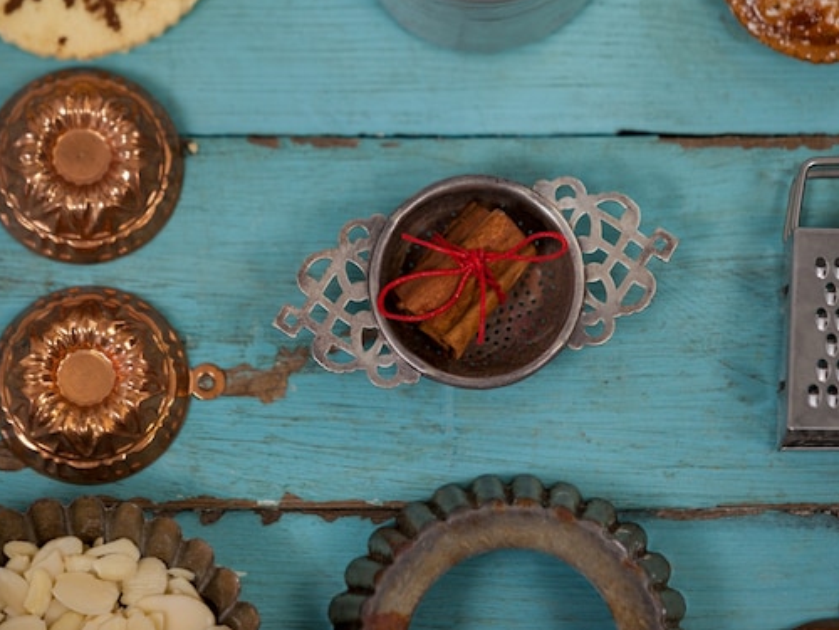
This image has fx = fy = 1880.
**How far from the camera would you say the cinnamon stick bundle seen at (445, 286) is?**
About 58.4 cm.

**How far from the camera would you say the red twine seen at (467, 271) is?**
About 58.0 cm.

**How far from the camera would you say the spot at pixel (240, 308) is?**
About 60.5 cm.

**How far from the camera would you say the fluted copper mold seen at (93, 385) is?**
About 59.2 cm.

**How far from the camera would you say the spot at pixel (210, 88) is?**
About 60.9 cm.

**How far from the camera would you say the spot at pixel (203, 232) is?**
About 60.7 cm.

